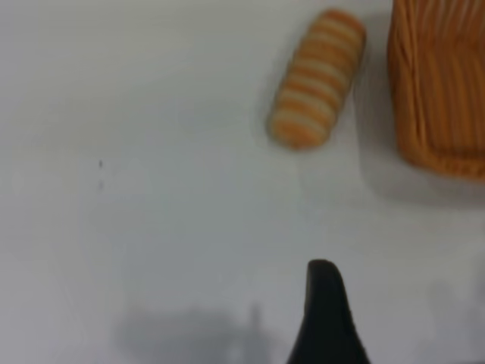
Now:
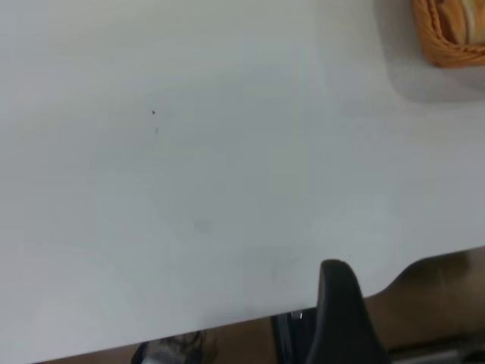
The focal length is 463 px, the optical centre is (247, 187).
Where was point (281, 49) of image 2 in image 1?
[253, 118]
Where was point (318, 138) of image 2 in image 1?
[280, 220]
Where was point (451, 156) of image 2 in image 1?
[413, 261]
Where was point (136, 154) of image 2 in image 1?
[73, 208]
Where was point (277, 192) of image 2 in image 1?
[228, 275]
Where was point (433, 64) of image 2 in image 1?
[407, 161]
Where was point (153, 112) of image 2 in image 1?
[101, 163]
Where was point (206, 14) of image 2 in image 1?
[178, 65]
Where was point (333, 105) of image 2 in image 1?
[300, 186]
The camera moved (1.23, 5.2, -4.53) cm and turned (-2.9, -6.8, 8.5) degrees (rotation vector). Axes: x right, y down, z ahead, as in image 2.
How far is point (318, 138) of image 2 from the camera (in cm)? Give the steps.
In image 1: (280, 220)
Lens distortion: small
With the camera's turn undone = (280, 220) rotated by (2.9, 6.8, -8.5) degrees = (339, 187)
Disparity in y = 187 - 138 = 49 px
Pixels from centre = 187 - 187 = 0 px
Depth = (focal length * move down - pixels from centre * move ahead) / disparity = (463 * 5.2 - 0 * (-4.53)) / 49 = (2407.6 - 0) / 49 = 2407.6 / 49 = 49.1 cm
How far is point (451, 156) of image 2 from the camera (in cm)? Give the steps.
In image 1: (413, 261)
Lens distortion: small
With the camera's turn undone = (413, 261) rotated by (2.9, 6.8, -8.5) degrees = (485, 210)
Disparity in y = 210 - 156 = 54 px
Pixels from centre = 210 - 187 = 23 px
Depth = (focal length * move down - pixels from centre * move ahead) / disparity = (463 * 5.2 - 23 * (-4.53)) / 54 = (2407.6 - (-104.19)) / 54 = 2511.79 / 54 = 46.5 cm
